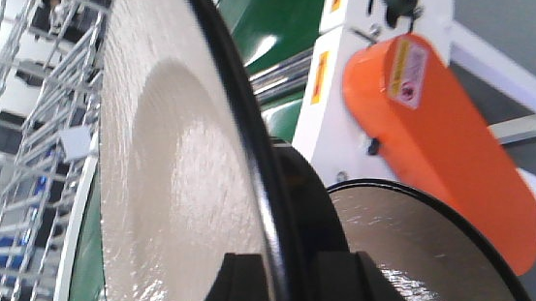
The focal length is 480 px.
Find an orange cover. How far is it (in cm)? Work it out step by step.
Position in the image: (438, 136)
Edges: (368, 47), (527, 270)
Size in pixels = sqrt((527 - 368)^2 + (270 - 47)^2) = 274 px
Real size ≈ 35.3 cm
Distance from the camera = focal length * real size / size in pixels = 480 * 35.3 / 274 = 61.8 cm
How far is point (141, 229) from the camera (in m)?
0.243
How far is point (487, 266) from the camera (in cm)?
25.9
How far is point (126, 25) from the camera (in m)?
0.213
